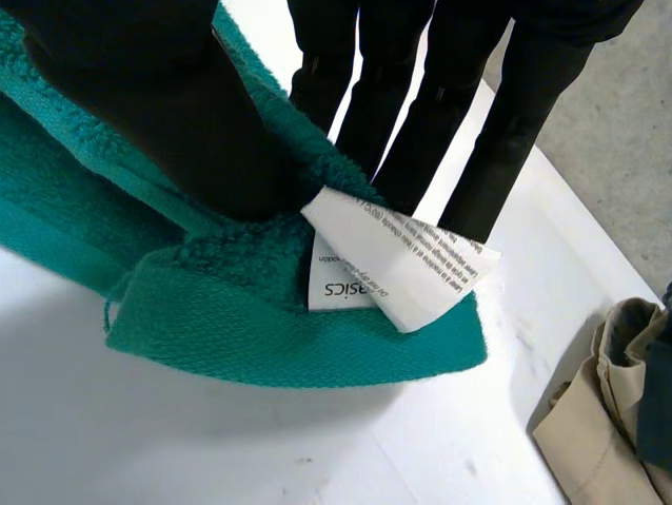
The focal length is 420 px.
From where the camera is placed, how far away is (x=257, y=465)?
5.72 inches

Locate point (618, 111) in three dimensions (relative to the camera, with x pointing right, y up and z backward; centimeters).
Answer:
(36.4, 18.1, -52.9)

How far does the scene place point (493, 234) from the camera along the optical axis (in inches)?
13.65

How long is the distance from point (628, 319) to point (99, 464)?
0.382 meters

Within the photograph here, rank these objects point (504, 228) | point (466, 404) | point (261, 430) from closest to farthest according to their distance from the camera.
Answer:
point (261, 430) → point (466, 404) → point (504, 228)

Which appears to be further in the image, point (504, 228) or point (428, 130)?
point (504, 228)

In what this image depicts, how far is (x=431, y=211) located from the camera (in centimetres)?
30.6

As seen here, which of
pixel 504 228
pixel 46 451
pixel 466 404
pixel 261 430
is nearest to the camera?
pixel 46 451

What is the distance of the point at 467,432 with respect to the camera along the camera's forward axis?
0.213 metres

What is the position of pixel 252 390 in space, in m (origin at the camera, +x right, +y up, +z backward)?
(-0.032, -0.053, -0.158)

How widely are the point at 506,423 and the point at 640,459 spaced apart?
6.6 centimetres

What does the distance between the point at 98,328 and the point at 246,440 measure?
6.4 cm

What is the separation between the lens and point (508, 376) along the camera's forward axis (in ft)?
0.843

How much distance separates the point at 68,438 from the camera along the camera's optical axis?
0.389 ft

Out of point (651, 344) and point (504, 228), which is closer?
point (651, 344)

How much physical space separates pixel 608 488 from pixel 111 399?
0.241 m

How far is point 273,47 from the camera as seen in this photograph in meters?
0.292

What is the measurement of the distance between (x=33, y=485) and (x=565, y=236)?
48.6 centimetres

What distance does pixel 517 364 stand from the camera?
27.1cm

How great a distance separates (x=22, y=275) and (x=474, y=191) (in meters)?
0.147

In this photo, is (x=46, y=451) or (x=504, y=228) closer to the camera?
(x=46, y=451)

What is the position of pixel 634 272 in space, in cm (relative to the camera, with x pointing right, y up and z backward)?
(40.5, -2.7, -56.1)

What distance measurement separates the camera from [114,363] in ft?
0.441
